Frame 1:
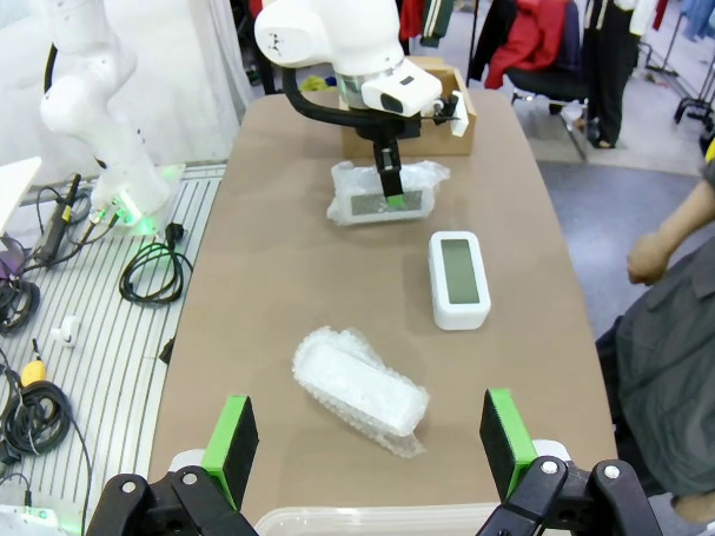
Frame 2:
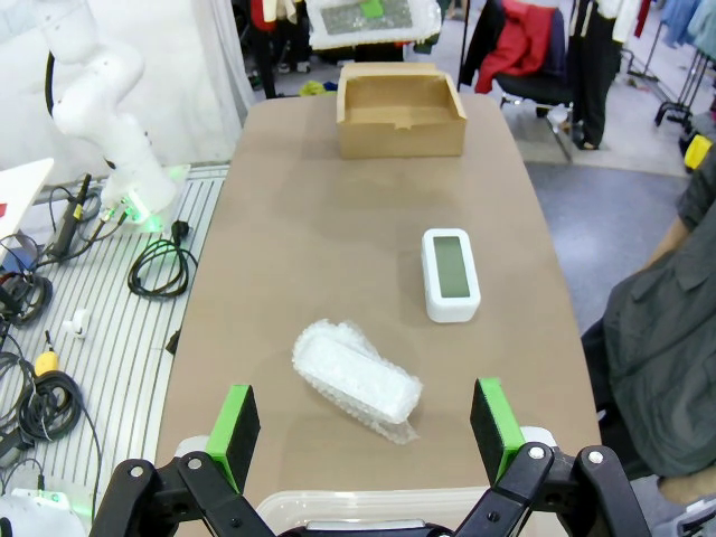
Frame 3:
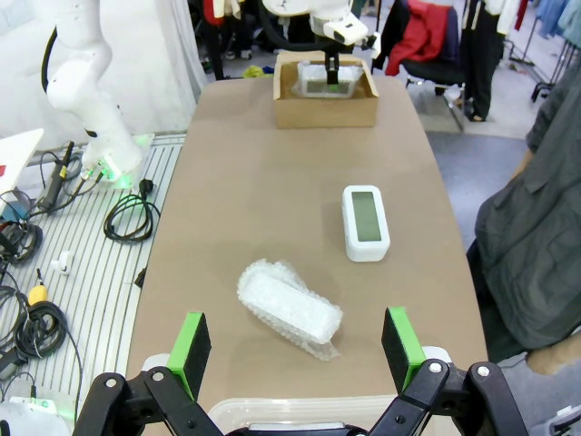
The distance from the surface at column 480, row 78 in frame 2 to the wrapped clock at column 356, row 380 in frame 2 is 2130 mm.
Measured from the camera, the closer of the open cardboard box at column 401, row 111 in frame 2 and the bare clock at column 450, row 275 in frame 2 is the bare clock.
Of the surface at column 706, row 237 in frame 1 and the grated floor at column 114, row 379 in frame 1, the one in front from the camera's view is the grated floor at column 114, row 379 in frame 1.
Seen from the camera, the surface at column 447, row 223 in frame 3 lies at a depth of 604 mm.
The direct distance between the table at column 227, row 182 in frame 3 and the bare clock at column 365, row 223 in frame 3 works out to 307 mm.
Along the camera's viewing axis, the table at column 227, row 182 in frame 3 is 689 mm out.
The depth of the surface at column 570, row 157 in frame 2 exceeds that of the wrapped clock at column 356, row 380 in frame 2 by 1707 mm.
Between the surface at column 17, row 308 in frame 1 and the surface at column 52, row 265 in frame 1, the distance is 137 mm.
